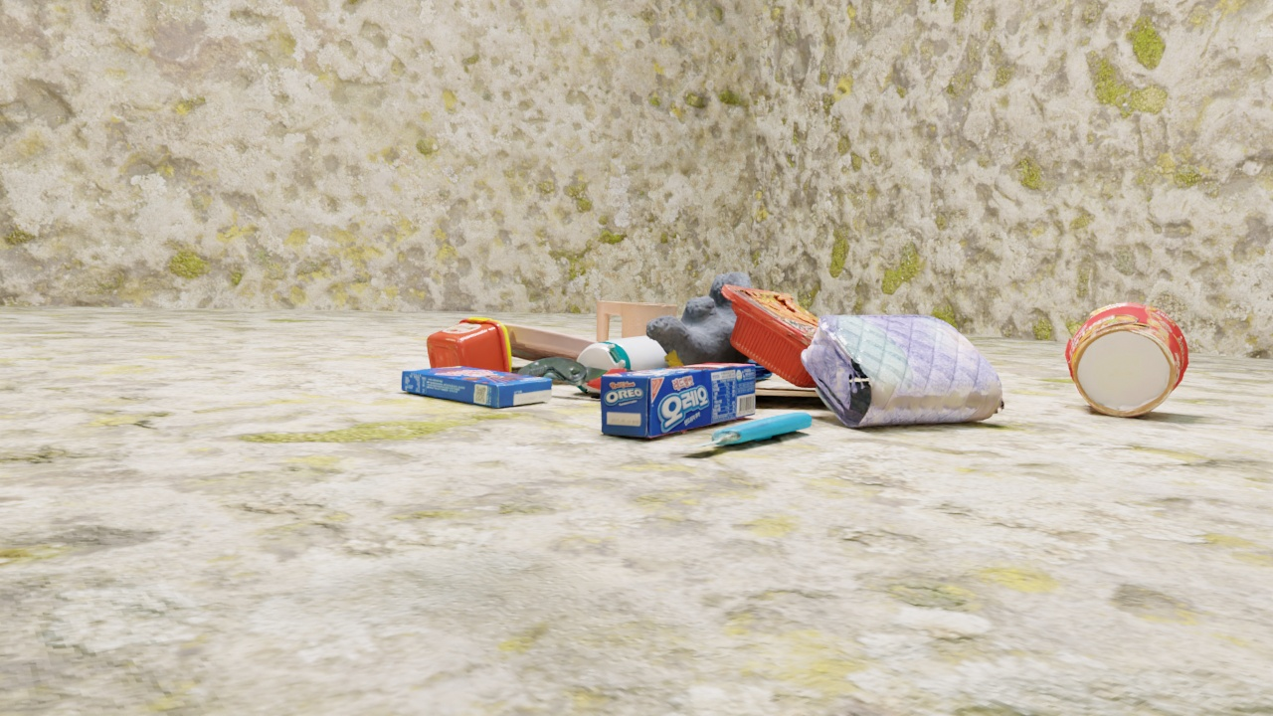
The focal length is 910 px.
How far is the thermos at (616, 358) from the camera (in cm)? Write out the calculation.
Edges: (581, 385), (666, 353)
True size across the view ≈ 11.6 cm
Size in the image = √((666 - 581)² + (385 - 353)²) = 91 px
Depth = focal length · true size / size in the image = 910 · 11.6 / 91 = 116.0 cm
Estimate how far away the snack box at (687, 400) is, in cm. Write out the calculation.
Edges: (601, 408), (754, 393)
True size across the view ≈ 14.8 cm
Size in the image = √((754 - 601)² + (408 - 393)²) = 154 px
Depth = focal length · true size / size in the image = 910 · 14.8 / 154 = 87.5 cm
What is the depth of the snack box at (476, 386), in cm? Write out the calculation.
Edges: (401, 375), (551, 396)
True size across the view ≈ 16.9 cm
Size in the image = √((551 - 401)² + (396 - 375)²) = 151 px
Depth = focal length · true size / size in the image = 910 · 16.9 / 151 = 101.8 cm
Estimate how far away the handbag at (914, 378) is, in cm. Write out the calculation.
Edges: (807, 371), (996, 371)
True size across the view ≈ 20.2 cm
Size in the image = 996 - 807 = 189 px
Depth = focal length · true size / size in the image = 910 · 20.2 / 189 = 97.3 cm
